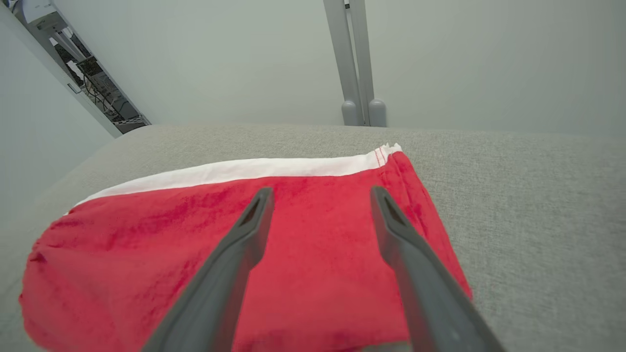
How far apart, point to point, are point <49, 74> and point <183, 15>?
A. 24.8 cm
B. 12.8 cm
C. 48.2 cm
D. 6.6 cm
C.
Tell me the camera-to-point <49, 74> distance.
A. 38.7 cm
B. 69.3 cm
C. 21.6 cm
B.
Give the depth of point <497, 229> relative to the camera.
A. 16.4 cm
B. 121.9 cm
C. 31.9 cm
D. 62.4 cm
A.
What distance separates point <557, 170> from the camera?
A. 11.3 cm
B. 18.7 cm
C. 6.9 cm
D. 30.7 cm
B.
